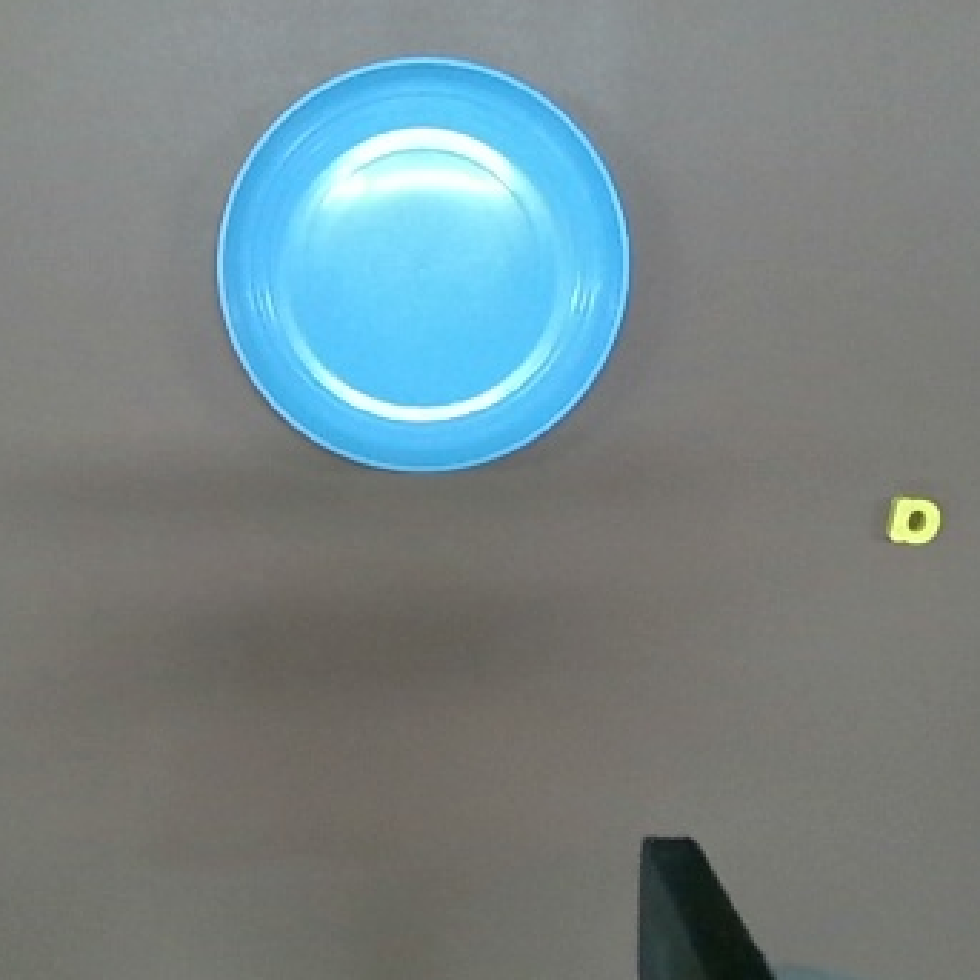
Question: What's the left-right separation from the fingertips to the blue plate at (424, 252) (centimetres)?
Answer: To line the gripper up with the blue plate at (424, 252), it needs to move 2.9 cm to the right.

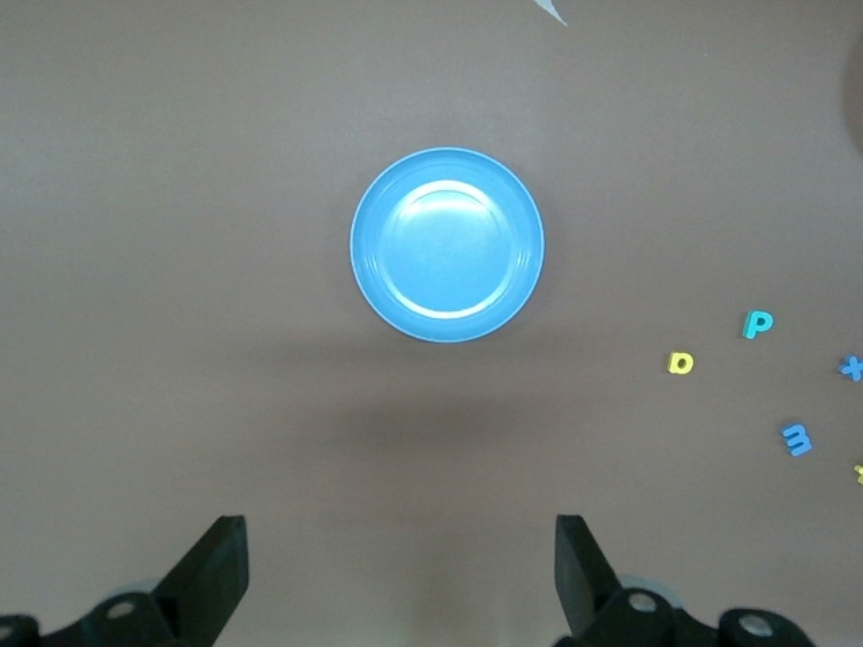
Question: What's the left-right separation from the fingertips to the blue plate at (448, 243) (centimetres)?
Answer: To line the gripper up with the blue plate at (448, 243), it needs to move 2.3 cm to the right.

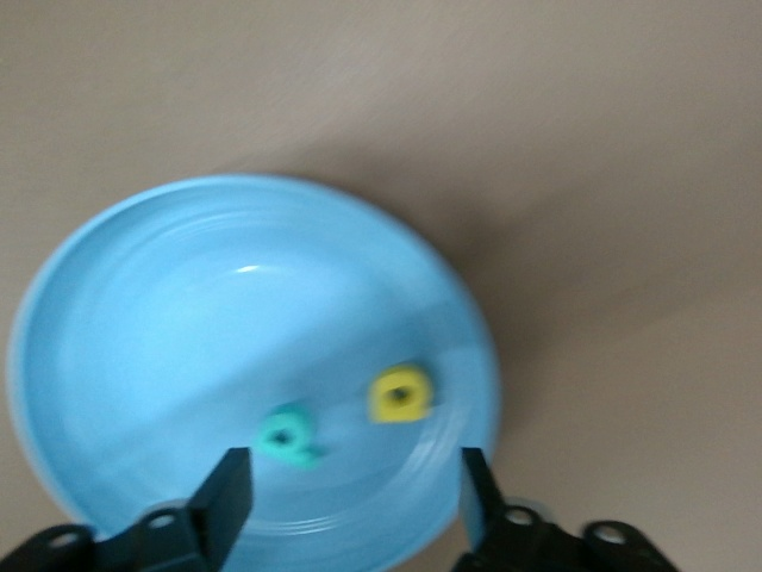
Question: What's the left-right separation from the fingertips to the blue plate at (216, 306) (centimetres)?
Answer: To line the gripper up with the blue plate at (216, 306), it needs to move 6.2 cm to the left.

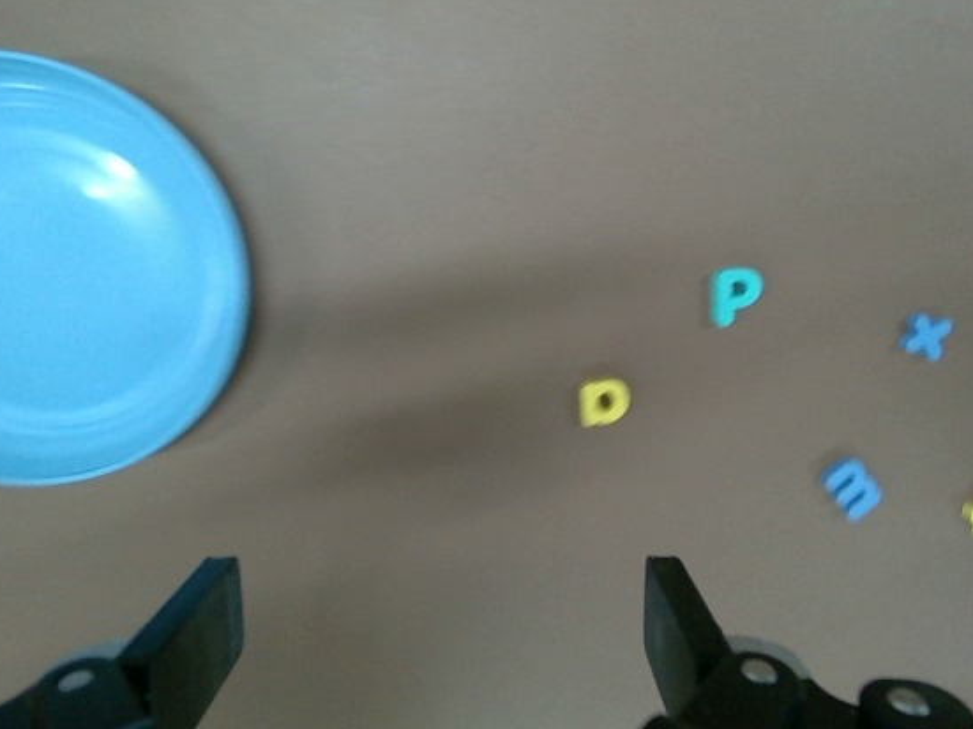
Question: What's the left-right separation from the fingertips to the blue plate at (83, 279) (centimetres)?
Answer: To line the gripper up with the blue plate at (83, 279), it needs to move 18.6 cm to the left.

